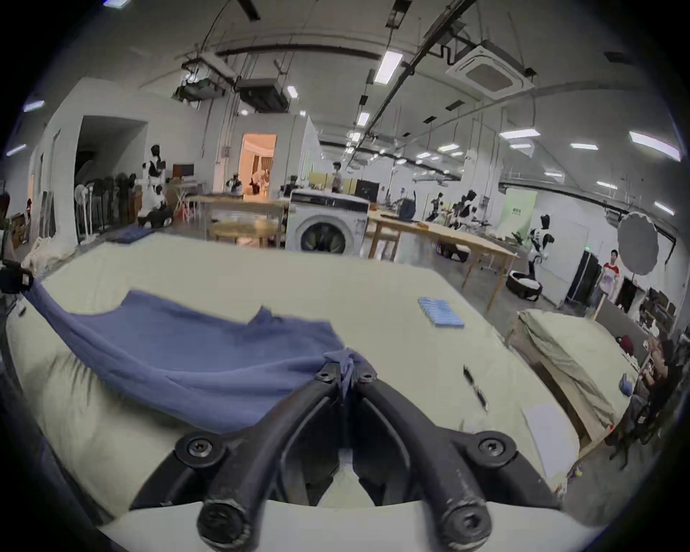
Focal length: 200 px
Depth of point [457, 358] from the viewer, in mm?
About 485 mm from the camera.
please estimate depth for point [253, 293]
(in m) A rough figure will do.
Depth: 0.61 m.
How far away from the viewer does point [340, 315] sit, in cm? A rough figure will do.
Depth: 60 cm.
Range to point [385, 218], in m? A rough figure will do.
Approximately 1.63 m.
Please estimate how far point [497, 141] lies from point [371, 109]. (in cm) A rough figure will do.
Straight line: 525 cm.
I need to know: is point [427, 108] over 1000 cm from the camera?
nope
